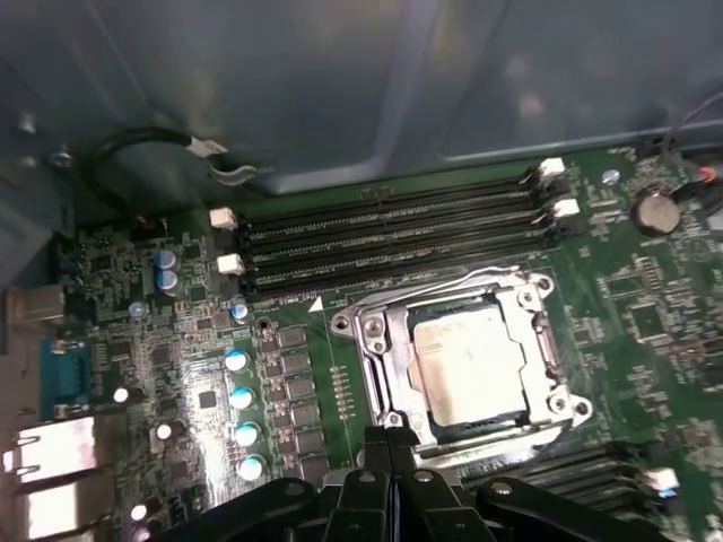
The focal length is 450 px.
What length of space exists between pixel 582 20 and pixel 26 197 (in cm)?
17.6

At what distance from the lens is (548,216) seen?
20.0 centimetres

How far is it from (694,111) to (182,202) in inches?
9.02

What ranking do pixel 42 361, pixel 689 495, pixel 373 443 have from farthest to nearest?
1. pixel 689 495
2. pixel 42 361
3. pixel 373 443

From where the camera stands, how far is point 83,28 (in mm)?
107

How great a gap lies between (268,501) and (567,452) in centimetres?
13.7

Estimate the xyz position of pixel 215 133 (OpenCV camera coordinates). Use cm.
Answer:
(-5.1, -5.0, 15.9)

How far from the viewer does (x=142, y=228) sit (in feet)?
0.605

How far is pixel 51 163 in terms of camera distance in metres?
0.144

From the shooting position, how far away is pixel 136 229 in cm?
19.3

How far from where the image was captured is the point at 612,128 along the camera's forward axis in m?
0.213

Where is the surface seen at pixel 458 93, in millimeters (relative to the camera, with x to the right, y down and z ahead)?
(36, -66, 160)

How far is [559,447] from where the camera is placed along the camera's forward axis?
18.5 centimetres

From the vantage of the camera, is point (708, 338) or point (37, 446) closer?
point (37, 446)

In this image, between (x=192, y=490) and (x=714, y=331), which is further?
(x=714, y=331)

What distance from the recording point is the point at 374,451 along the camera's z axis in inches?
5.40

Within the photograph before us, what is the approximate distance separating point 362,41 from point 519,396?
0.474ft
